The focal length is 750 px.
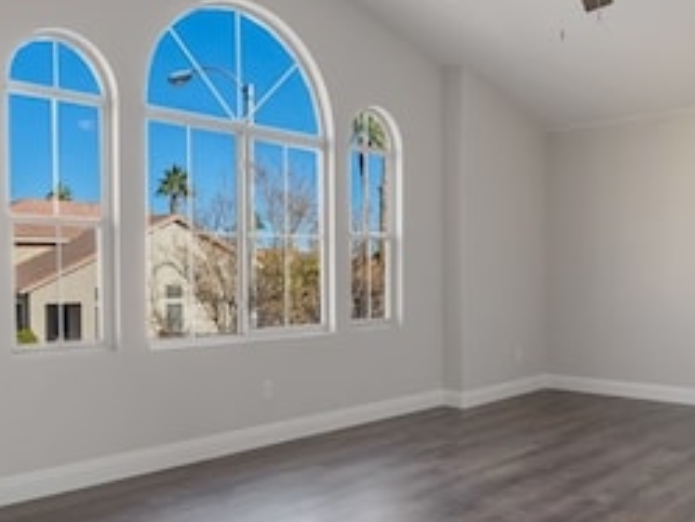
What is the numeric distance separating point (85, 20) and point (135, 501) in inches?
108

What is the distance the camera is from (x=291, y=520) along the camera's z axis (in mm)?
3682

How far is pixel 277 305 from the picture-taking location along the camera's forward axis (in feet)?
18.4

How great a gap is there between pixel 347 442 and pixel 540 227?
3578mm

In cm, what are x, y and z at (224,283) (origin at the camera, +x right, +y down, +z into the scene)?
(-87, 16, 523)

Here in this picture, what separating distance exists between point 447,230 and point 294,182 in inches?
67.4

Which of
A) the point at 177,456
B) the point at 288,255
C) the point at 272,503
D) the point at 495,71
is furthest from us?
the point at 495,71

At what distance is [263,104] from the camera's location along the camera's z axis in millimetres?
5528

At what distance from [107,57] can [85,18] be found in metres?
0.24

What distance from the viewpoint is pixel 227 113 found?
207 inches

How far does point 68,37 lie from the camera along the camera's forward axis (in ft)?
14.2

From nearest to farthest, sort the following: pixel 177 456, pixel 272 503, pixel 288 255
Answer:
pixel 272 503
pixel 177 456
pixel 288 255

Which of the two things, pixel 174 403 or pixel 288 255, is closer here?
pixel 174 403

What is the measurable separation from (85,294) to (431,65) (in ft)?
12.5

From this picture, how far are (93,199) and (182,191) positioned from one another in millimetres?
684

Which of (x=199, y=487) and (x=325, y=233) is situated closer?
(x=199, y=487)

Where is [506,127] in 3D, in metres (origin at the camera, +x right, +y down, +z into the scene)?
(1.52, -1.28, 7.33)

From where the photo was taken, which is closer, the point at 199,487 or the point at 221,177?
the point at 199,487

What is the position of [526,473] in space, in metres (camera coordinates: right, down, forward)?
(1.08, 1.30, 4.58)

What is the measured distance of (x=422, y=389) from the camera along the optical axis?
658 cm

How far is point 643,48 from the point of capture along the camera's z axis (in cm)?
599

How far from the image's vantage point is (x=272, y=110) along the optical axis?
5.59 meters

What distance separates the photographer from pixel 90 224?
4.42 m
